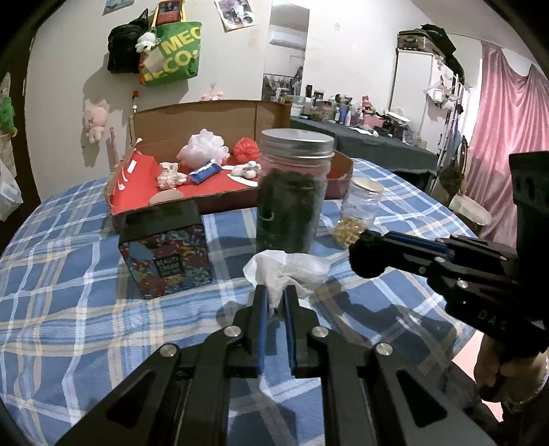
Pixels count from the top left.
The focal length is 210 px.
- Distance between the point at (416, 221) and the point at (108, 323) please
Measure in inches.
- 17.5 inches
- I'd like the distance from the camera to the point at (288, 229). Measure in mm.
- 169 millimetres
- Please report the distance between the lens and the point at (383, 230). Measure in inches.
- 11.0 inches
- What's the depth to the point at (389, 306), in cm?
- 17.5 centimetres
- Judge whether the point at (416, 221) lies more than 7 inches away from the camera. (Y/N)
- Y
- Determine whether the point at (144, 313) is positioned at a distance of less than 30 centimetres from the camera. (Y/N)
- Y
